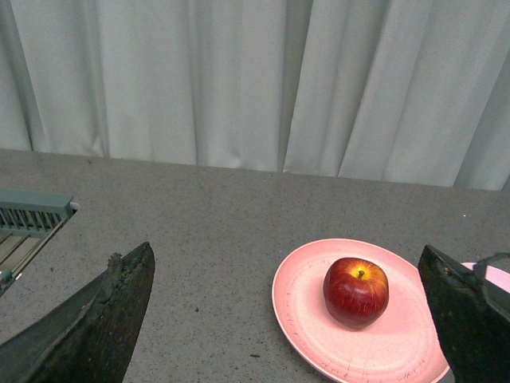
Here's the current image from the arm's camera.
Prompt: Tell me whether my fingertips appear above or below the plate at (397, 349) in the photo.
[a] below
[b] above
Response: b

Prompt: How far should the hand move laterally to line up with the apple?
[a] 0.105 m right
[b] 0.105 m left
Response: a

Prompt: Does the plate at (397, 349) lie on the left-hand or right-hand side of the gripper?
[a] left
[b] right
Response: b

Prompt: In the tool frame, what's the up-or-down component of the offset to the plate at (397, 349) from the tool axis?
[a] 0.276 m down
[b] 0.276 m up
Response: a

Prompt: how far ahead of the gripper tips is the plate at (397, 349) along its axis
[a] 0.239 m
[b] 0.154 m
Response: b

